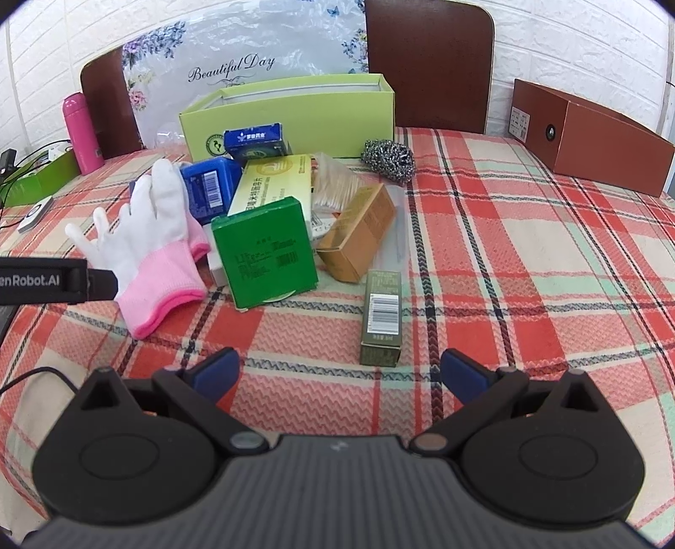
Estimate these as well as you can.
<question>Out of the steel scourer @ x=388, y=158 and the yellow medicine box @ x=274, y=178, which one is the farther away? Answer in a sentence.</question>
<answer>Comparing the yellow medicine box @ x=274, y=178 and the steel scourer @ x=388, y=158, the more distant object is the steel scourer.</answer>
